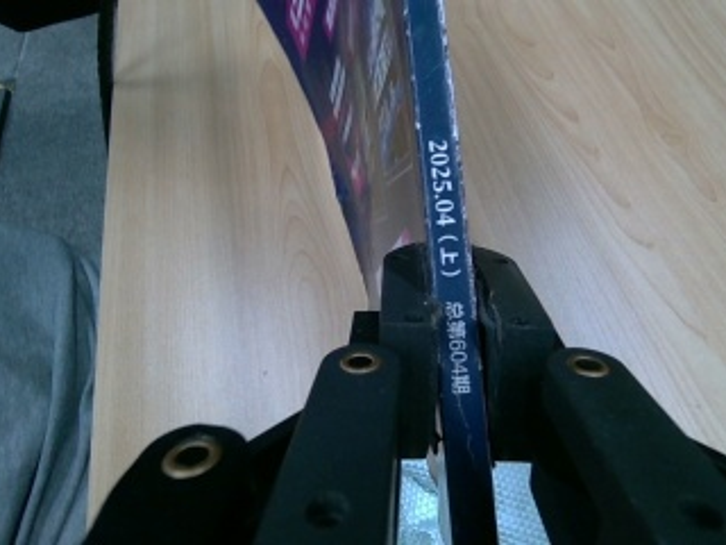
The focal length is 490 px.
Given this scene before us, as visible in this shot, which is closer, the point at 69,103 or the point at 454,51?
the point at 454,51

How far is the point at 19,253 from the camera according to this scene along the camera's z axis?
43.7cm

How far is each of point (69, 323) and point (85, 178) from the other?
3.387ft

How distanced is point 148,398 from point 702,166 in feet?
1.30

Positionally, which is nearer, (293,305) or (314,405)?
(314,405)

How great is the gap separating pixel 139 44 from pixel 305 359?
362 millimetres

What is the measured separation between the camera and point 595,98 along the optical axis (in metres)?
0.37

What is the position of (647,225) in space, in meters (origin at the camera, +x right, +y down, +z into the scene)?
(0.189, -0.031, 0.312)

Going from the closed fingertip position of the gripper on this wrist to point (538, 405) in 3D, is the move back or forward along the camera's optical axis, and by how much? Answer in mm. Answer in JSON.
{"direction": "back", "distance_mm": 33}

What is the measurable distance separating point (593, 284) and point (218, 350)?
9.33 inches

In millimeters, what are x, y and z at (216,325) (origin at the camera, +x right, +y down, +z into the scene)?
(-92, 34, 321)

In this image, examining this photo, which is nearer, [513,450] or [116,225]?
[513,450]

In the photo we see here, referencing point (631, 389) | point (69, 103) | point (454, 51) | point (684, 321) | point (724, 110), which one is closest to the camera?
point (631, 389)

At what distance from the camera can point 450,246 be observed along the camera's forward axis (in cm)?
8.4

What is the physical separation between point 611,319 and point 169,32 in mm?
461

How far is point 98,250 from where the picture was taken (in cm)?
116.7

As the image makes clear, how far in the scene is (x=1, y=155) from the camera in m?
1.36

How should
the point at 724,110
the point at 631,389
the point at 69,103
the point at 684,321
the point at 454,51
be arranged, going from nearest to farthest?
1. the point at 631,389
2. the point at 684,321
3. the point at 724,110
4. the point at 454,51
5. the point at 69,103

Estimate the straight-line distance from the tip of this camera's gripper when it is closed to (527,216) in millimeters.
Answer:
241

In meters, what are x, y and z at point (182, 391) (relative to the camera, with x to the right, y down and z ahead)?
(-0.107, 0.071, 0.302)

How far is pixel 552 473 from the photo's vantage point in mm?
70

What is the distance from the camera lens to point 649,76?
375mm

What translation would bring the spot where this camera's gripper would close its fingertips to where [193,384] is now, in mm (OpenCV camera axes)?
(-119, 59, 192)

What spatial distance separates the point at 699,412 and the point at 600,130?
0.688ft

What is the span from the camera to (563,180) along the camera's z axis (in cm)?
33.9

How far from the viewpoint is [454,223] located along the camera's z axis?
0.275 feet

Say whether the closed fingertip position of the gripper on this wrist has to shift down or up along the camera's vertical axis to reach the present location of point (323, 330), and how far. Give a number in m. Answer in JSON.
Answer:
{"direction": "down", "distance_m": 0.027}
